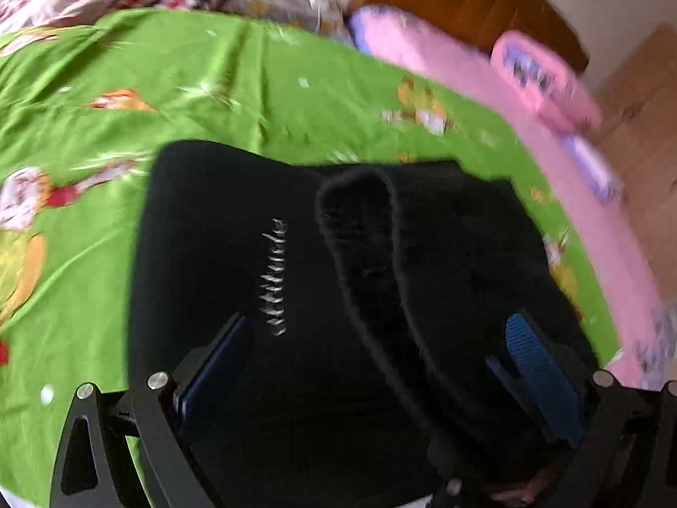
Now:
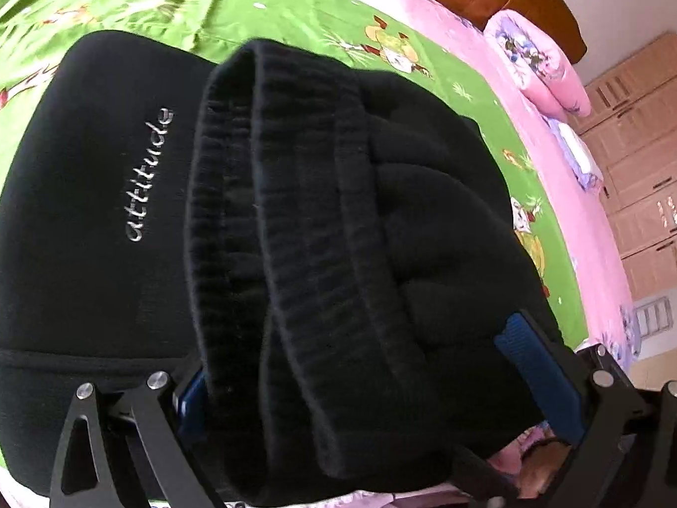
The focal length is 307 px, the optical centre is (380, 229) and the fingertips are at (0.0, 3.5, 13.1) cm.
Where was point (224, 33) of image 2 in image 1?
[282, 119]
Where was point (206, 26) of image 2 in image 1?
[265, 113]
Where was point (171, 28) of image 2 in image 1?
[233, 117]
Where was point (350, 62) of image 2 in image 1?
[398, 136]
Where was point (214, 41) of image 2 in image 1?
[277, 129]
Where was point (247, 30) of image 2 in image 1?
[302, 114]
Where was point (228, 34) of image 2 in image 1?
[287, 120]
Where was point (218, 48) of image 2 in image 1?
[284, 138]
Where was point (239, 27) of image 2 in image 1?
[294, 111]
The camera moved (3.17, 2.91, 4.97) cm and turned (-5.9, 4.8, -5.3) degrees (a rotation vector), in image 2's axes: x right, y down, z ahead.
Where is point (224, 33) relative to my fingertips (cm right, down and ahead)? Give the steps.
In image 1: (282, 119)
Lens distortion: too large to triangulate
Estimated depth ≈ 19.7 cm
Right of the camera ≈ -13.4 cm
Down from the camera ≈ -16.9 cm
Offset = (right, down, depth) − fingertips = (-13.4, -16.9, 19.7) − (0.0, 3.5, 13.1) = (-13.4, -20.4, 6.6) cm
Is that point where the fingertips would close? no
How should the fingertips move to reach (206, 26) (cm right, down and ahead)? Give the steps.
In image 1: (265, 113)
Lens distortion: too large to triangulate
Estimated depth ≈ 18.7 cm
Right of the camera ≈ -14.9 cm
Down from the camera ≈ -17.4 cm
Offset = (right, down, depth) − fingertips = (-14.9, -17.4, 18.7) − (0.0, 3.5, 13.1) = (-14.9, -20.9, 5.6) cm
Is that point where the fingertips would close? no
